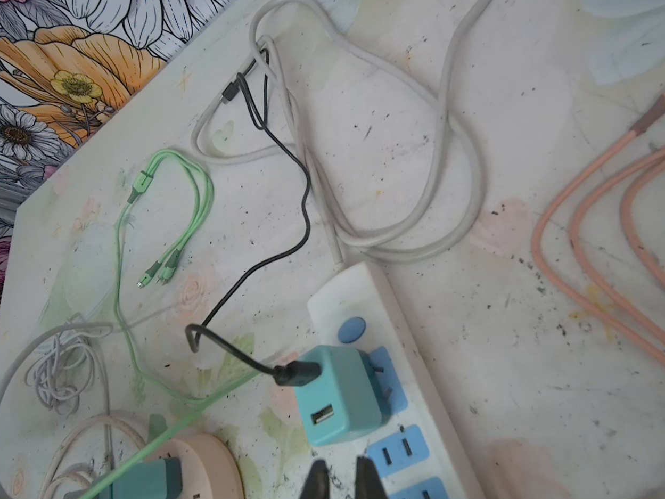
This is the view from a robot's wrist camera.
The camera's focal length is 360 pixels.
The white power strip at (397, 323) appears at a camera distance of 20.9 cm.
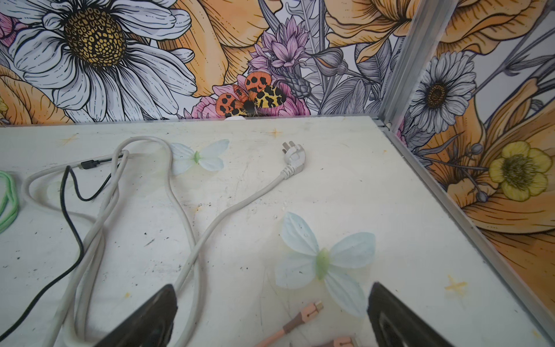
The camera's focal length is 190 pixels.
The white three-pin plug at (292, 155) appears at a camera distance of 28.2 cm.
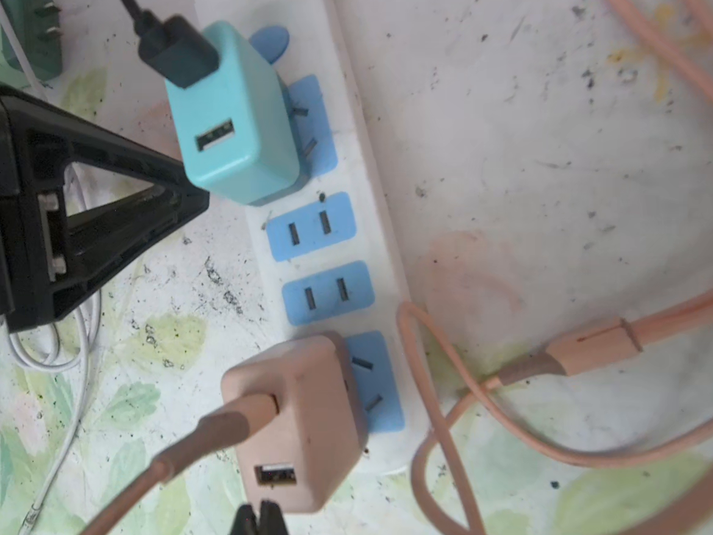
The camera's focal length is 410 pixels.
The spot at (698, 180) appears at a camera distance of 16.0 cm.
